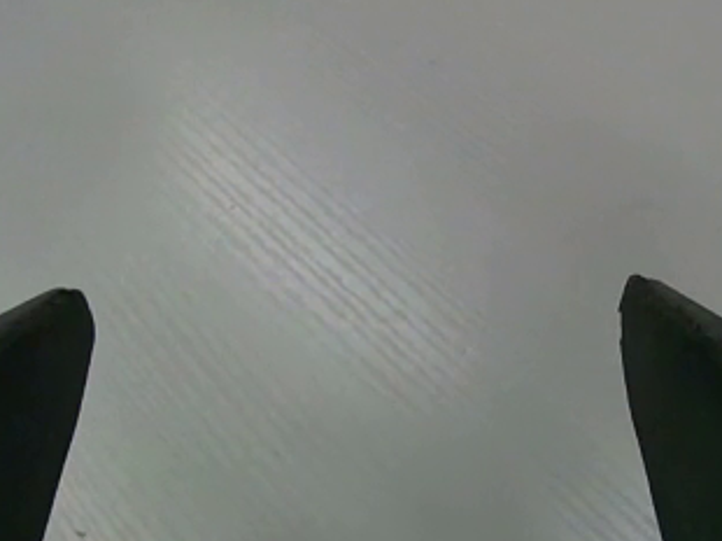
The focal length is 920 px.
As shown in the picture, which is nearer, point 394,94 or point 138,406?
point 138,406

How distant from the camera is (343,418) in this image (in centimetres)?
31.2

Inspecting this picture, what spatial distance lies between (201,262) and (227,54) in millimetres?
87

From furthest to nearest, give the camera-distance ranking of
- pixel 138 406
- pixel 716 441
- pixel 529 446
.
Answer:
pixel 138 406
pixel 529 446
pixel 716 441

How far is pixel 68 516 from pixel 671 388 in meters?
0.25

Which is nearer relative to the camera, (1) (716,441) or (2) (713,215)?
(1) (716,441)

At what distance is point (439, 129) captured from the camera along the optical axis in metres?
0.34

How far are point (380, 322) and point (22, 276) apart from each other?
0.14 meters

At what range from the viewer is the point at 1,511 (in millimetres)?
119

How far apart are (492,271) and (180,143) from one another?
5.09 inches

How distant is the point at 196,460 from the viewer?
31.5 centimetres

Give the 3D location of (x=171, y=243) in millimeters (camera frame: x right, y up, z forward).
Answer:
(-70, 10, 341)

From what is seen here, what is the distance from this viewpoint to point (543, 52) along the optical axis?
0.34 metres

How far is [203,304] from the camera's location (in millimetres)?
332

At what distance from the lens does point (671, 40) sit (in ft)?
1.10

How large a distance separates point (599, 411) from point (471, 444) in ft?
0.14

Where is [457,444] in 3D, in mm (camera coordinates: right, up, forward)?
(31, -56, 304)

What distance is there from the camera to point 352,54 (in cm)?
35.5

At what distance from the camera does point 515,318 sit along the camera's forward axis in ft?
1.03

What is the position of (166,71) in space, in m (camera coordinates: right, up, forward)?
(-0.078, 0.080, 0.364)

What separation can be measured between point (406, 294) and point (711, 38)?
0.15 m

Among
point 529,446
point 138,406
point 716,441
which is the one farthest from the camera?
point 138,406

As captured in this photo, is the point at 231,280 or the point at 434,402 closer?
the point at 434,402
